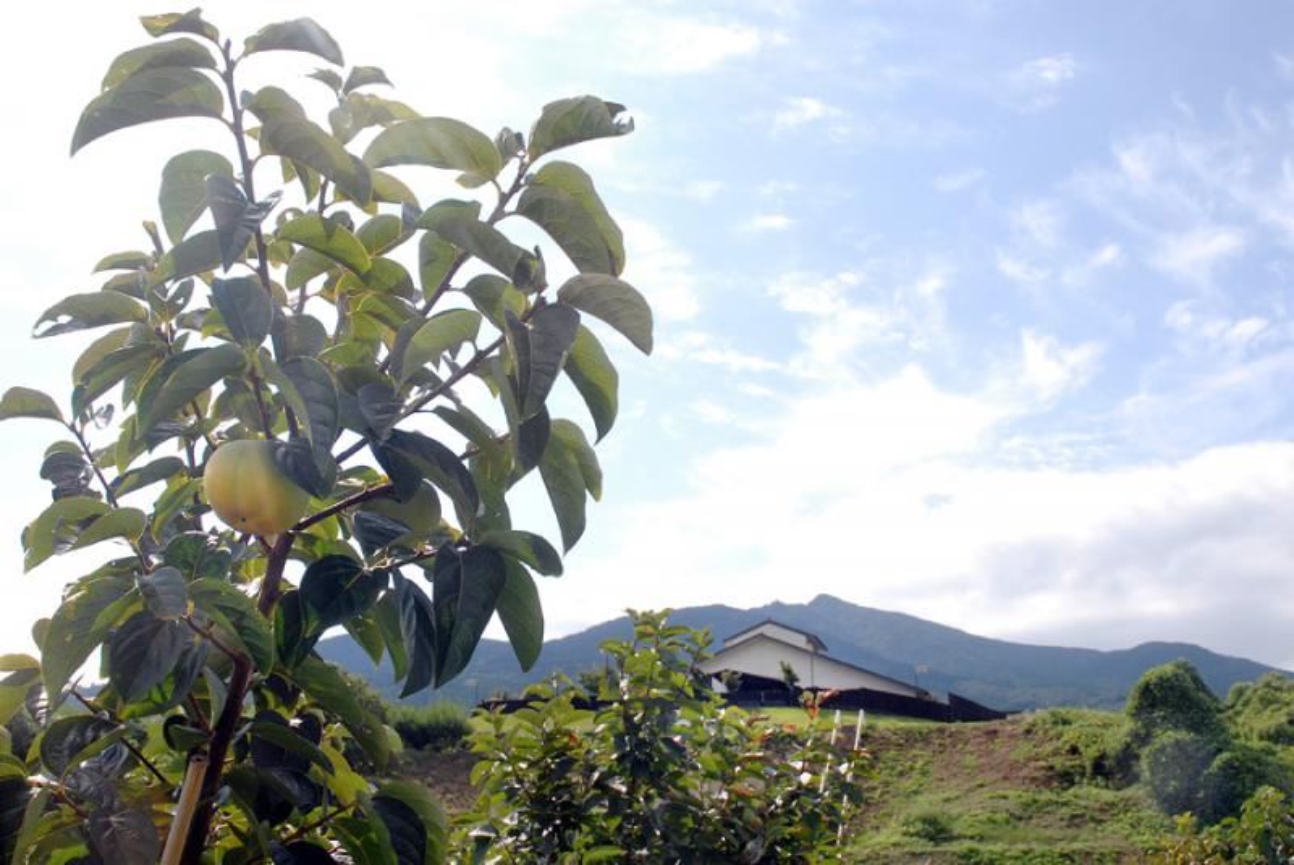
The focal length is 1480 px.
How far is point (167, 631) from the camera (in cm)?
112.9
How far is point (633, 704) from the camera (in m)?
1.324
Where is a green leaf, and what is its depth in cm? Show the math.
Location: (148, 102)
Endpoints: (76, 123), (214, 84)
Size in the image = sqrt((214 - 76)**2 + (123 - 84)**2) = 143 px
Physical size ~ 11.0 cm
Depth = focal length * physical size / size in the image = 1480 * 11.0 / 143 = 113.8 cm
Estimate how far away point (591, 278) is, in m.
1.136
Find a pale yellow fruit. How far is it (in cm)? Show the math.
Location: (253, 489)
Endpoints: (212, 455), (295, 524)
Size in the image = sqrt((295 - 212)**2 + (524 - 455)**2) = 108 px
Physical size ~ 8.2 cm
Depth = focal length * physical size / size in the image = 1480 * 8.2 / 108 = 112.4 cm
